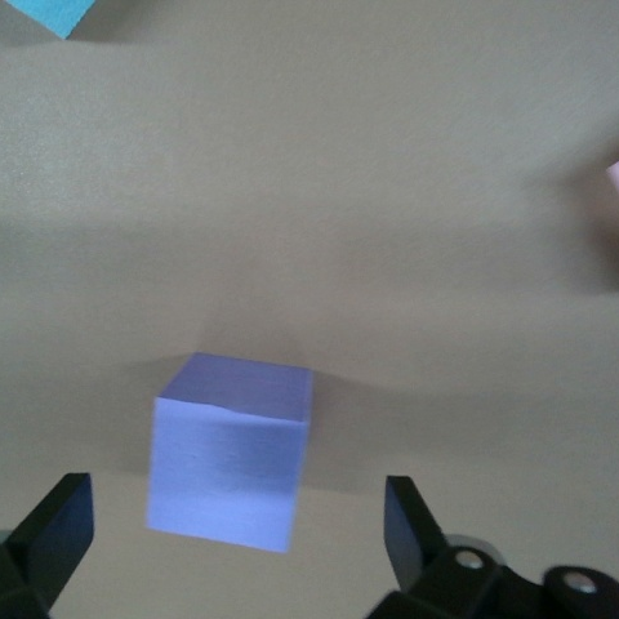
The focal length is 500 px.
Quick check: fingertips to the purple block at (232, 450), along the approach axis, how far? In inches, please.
1.3 in
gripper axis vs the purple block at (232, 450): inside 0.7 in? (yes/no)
yes
